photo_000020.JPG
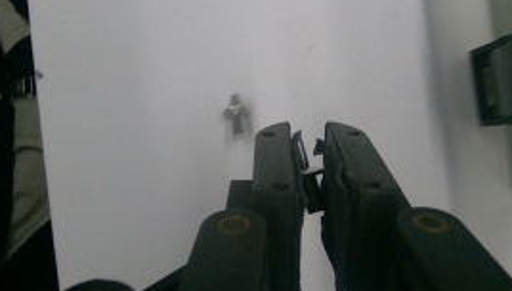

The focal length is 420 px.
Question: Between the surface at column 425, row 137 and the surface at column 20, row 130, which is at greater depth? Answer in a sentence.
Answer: In this photo, of the surface at column 425, row 137 and the surface at column 20, row 130, the more distant one is the surface at column 20, row 130.

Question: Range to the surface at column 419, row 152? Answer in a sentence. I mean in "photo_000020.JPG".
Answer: In camera coordinates, the surface at column 419, row 152 has a depth of 149 mm.

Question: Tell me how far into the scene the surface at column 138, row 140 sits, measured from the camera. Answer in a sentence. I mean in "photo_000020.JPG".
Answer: The scene depth at the surface at column 138, row 140 is 155 mm.

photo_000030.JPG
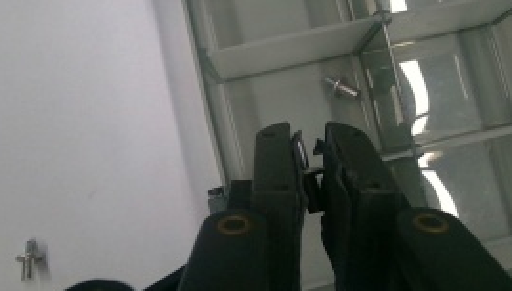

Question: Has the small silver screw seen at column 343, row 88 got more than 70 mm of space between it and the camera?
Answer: yep

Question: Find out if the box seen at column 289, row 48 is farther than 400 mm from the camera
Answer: nope

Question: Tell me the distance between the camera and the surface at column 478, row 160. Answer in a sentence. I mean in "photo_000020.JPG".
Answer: The scene depth at the surface at column 478, row 160 is 147 mm.

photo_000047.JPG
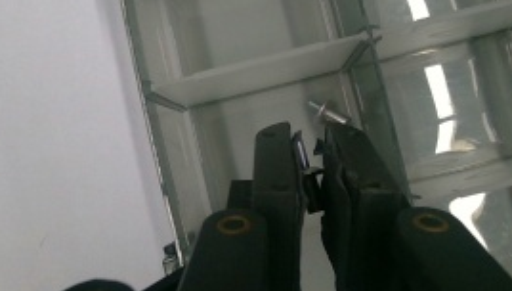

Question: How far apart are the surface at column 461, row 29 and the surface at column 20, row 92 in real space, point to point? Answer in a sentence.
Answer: Measured in 3D, the distance from the surface at column 461, row 29 to the surface at column 20, row 92 is 162 mm.

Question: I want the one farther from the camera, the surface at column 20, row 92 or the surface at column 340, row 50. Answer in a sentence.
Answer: Between the surface at column 340, row 50 and the surface at column 20, row 92, the one that lies farther from the camera is the surface at column 20, row 92.

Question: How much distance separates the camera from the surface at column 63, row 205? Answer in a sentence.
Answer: Along the camera's viewing axis, the surface at column 63, row 205 is 162 mm out.

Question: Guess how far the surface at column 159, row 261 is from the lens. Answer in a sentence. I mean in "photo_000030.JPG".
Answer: The surface at column 159, row 261 is at a depth of 183 mm.

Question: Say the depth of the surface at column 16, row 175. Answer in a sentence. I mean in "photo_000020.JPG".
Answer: The distance from the camera to the surface at column 16, row 175 is 228 mm.

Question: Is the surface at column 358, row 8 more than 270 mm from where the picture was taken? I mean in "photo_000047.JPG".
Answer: nope

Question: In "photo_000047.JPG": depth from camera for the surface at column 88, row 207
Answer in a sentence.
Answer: From where the picture was taken, the surface at column 88, row 207 is about 161 mm away.

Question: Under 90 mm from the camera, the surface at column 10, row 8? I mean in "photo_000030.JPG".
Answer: nope

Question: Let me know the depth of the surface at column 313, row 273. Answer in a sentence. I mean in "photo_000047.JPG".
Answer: The distance between the camera and the surface at column 313, row 273 comes out to 154 mm.

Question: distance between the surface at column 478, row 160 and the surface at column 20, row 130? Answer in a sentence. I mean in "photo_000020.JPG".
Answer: As the crow flies, the surface at column 478, row 160 to the surface at column 20, row 130 is 221 mm.

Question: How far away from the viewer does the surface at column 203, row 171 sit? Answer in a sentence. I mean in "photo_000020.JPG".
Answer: The distance between the lens and the surface at column 203, row 171 is 154 mm.

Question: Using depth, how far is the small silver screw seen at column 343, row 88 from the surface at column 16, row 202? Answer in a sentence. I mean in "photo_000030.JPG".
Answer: The small silver screw seen at column 343, row 88 and the surface at column 16, row 202 are 150 mm apart.

